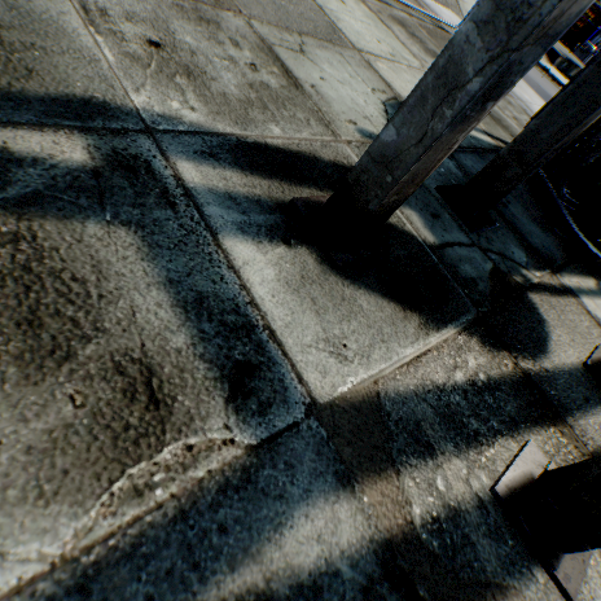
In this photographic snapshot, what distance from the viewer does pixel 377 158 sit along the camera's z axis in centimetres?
253

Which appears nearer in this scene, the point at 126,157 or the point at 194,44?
the point at 126,157

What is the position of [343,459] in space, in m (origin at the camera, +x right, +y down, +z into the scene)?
(0.20, 0.75, 1.96)

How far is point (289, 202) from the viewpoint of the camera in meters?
2.90

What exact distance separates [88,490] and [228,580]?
577 mm

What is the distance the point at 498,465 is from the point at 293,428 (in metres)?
1.38

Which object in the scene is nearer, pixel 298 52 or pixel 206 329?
pixel 206 329

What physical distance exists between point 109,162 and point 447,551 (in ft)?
8.59

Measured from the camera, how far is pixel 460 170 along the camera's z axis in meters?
5.14

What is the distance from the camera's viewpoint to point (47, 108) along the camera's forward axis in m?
2.23

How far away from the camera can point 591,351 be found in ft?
13.3

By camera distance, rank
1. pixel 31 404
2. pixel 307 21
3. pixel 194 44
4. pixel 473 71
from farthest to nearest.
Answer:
pixel 307 21 > pixel 194 44 > pixel 473 71 > pixel 31 404

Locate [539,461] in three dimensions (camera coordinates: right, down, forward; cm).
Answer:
(148, 100, 264)

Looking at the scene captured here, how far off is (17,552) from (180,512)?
494 mm

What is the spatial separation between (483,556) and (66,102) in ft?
10.8

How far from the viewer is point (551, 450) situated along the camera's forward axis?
2848 millimetres

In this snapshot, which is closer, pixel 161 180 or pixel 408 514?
pixel 408 514

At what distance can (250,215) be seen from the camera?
2608mm

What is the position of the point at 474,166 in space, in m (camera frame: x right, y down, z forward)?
(2.26, -1.75, 5.51)

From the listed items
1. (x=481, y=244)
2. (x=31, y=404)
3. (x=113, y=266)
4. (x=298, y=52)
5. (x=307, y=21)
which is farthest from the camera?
(x=307, y=21)

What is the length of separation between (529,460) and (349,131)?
3.19 metres

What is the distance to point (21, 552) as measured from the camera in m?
1.19

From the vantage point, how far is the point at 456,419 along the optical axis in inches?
99.6
